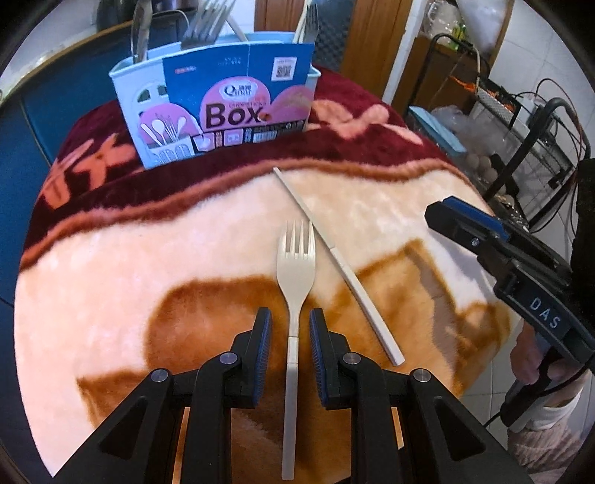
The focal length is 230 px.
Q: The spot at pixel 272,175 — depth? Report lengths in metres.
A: about 0.187 m
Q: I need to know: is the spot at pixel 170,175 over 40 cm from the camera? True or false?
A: false
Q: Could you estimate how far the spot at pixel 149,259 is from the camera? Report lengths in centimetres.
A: about 14.1 cm
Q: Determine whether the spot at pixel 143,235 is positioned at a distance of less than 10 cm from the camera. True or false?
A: false
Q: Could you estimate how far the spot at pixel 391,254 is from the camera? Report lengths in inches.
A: about 6.4 in
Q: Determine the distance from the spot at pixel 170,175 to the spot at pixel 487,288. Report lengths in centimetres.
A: about 31.5 cm
